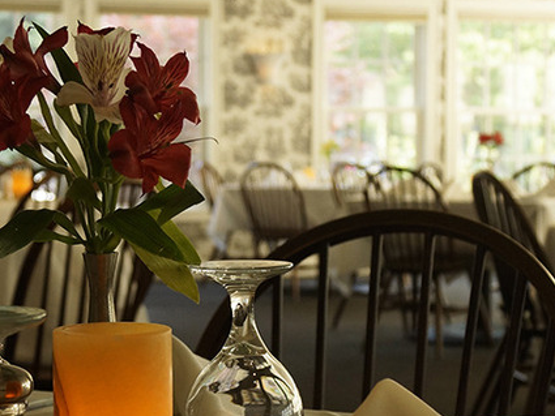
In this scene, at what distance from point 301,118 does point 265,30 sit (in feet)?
2.47

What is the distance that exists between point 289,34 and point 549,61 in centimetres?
233

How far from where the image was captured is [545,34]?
932cm

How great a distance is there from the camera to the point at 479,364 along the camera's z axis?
4.69 m

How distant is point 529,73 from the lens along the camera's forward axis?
30.6ft

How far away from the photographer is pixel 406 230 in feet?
4.65

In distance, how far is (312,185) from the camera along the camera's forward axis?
22.2 feet

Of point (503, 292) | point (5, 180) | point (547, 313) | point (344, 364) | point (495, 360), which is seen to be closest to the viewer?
point (547, 313)

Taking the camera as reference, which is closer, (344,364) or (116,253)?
(116,253)

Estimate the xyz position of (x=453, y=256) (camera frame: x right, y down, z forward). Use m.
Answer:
(0.78, 0.21, 4.84)

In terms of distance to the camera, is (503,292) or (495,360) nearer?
(495,360)

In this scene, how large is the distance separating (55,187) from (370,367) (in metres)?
4.44

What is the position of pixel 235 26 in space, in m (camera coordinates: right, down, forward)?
(-0.33, -1.44, 8.63)

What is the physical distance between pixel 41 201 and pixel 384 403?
3054 millimetres

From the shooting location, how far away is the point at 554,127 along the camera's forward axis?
9398 millimetres

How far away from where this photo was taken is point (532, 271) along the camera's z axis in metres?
1.28

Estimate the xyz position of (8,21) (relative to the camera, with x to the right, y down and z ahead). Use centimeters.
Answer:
(-215, -149, 870)

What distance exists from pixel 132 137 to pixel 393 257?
4.10 m

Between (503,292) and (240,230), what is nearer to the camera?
(503,292)

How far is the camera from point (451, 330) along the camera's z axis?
18.4 ft

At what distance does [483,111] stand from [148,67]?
28.5 ft

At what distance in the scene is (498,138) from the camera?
687 cm

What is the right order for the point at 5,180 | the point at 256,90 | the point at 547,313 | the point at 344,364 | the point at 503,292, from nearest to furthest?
the point at 547,313 → the point at 503,292 → the point at 344,364 → the point at 5,180 → the point at 256,90
